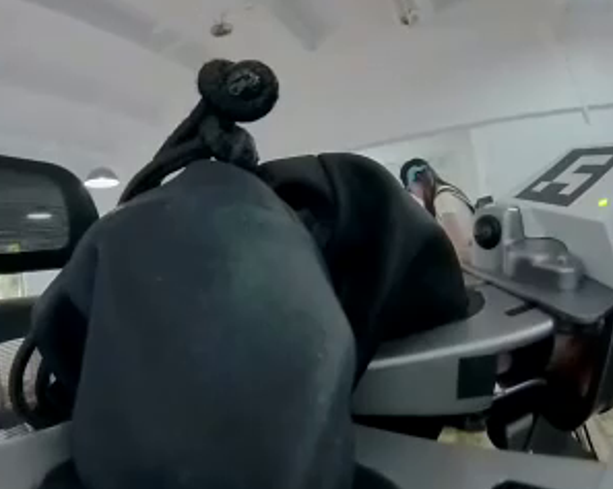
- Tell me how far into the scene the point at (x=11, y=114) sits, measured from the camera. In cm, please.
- 278.4 centimeters
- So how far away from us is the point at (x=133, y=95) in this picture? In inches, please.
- 139.8 inches
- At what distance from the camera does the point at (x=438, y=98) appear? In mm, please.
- 3217 millimeters
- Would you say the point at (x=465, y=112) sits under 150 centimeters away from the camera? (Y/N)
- N
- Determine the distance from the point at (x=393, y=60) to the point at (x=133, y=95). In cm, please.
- 331.8 centimeters
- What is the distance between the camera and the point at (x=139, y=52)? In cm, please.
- 291.5 centimeters
